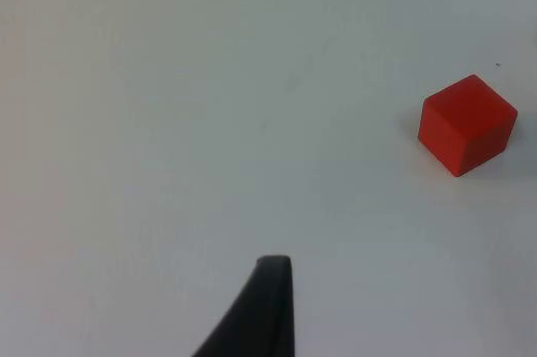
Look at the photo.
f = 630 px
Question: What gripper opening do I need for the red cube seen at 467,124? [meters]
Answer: around 0.066 meters

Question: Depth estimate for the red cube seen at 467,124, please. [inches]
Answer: around 17.7 inches

